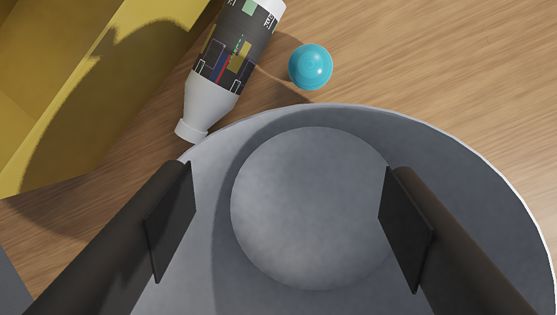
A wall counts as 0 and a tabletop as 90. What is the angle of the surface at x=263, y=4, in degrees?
about 60°

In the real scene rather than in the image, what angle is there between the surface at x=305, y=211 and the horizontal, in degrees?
about 0°

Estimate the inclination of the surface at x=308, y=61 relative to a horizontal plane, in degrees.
about 9°

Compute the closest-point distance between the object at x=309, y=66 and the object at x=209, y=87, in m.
about 0.025 m

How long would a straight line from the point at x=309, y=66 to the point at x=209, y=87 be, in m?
about 0.091 m

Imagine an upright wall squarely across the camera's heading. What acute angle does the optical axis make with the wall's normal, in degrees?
about 79°

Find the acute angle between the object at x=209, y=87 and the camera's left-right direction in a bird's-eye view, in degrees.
about 60°

